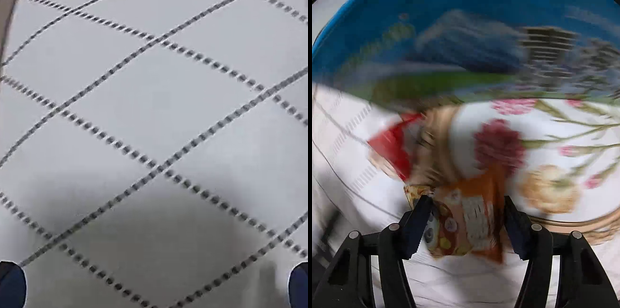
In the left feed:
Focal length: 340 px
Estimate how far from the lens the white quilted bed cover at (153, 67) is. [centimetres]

16.4 centimetres

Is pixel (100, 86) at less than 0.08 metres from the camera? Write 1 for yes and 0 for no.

0

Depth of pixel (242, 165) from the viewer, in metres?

0.149 metres

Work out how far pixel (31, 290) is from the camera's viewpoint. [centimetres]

15.1 centimetres

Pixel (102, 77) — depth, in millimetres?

168 millimetres

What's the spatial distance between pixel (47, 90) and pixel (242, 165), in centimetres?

10.6 centimetres

